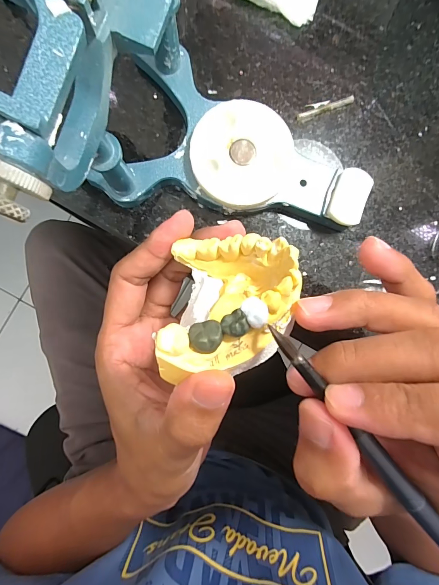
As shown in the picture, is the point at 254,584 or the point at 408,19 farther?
the point at 254,584

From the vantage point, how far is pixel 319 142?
0.602 ft

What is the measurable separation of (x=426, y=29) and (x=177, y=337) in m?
0.241

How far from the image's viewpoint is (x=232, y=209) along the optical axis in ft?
0.565

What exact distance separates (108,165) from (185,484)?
0.150 m

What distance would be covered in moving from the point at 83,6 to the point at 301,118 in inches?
5.21

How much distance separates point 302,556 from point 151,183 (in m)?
0.324

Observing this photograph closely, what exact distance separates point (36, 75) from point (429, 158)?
0.687 feet

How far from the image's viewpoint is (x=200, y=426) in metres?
0.108

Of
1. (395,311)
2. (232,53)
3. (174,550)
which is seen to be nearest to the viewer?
(395,311)

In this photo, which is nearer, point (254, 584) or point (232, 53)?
point (232, 53)

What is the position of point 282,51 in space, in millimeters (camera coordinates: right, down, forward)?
(37, -143, 182)

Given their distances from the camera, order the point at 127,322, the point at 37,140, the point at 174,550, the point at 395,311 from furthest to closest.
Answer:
the point at 174,550 > the point at 127,322 > the point at 395,311 > the point at 37,140

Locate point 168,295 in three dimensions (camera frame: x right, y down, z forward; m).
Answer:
(-0.028, 0.002, 0.166)

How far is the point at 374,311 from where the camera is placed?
10.9 centimetres

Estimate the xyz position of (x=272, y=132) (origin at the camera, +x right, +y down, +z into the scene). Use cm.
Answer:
(2.8, -8.6, 16.4)

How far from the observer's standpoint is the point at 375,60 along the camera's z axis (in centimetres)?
18.6

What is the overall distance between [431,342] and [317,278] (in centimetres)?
9.1

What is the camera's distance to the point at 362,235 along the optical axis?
0.610 feet

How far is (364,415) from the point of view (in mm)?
94

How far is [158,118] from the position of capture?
177mm

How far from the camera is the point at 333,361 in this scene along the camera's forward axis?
0.107 meters

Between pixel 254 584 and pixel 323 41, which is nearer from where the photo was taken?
pixel 323 41
